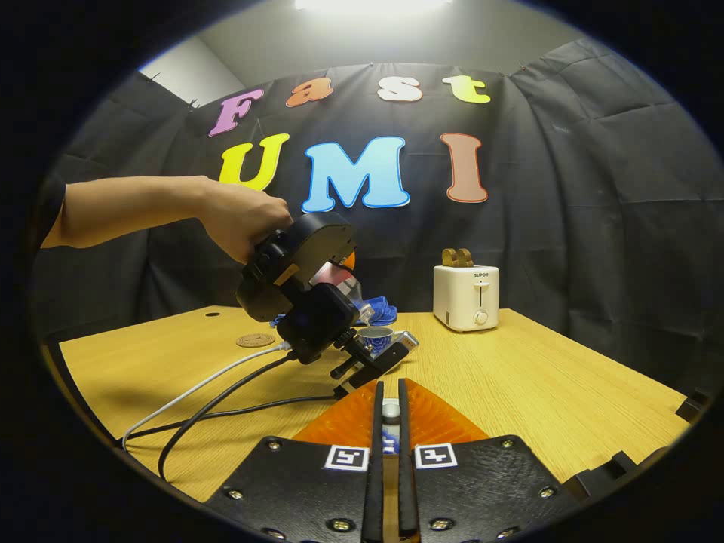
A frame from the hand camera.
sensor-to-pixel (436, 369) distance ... 33.1 centimetres
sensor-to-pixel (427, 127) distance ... 72.4 centimetres
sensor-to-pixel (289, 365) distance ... 36.9 centimetres
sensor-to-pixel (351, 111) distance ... 77.2 centimetres
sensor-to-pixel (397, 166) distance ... 73.5 centimetres
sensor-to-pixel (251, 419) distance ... 20.2 centimetres
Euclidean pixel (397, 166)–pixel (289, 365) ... 72.6 centimetres
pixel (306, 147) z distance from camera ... 78.4 centimetres
